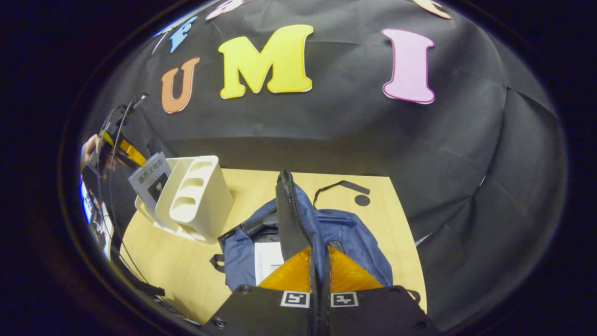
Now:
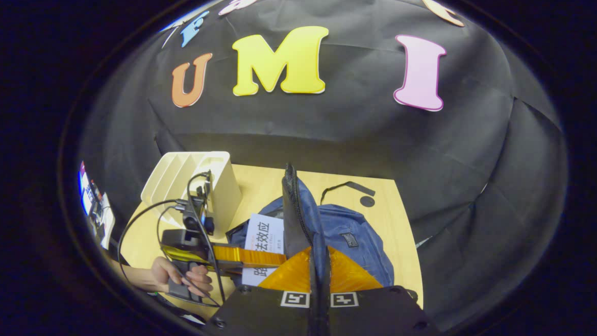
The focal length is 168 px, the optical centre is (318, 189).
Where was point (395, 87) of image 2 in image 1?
[383, 81]
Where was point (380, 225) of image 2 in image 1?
[377, 224]
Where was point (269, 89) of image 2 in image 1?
[256, 90]
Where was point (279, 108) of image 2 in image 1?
[267, 108]
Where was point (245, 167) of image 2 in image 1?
[236, 171]
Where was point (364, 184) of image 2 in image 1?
[358, 183]
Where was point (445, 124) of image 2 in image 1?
[438, 117]
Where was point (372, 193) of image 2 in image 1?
[367, 191]
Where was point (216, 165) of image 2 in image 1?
[205, 169]
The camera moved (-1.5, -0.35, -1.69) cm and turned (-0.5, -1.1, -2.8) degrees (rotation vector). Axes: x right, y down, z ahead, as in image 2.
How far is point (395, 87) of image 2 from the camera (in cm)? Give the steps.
Match in image 1: (383, 81)
Lens distortion: too large to triangulate
Estimated depth ≈ 39.5 cm
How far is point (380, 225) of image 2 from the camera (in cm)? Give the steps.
Match in image 1: (377, 224)
Lens distortion: too large to triangulate
Estimated depth ≈ 53.7 cm
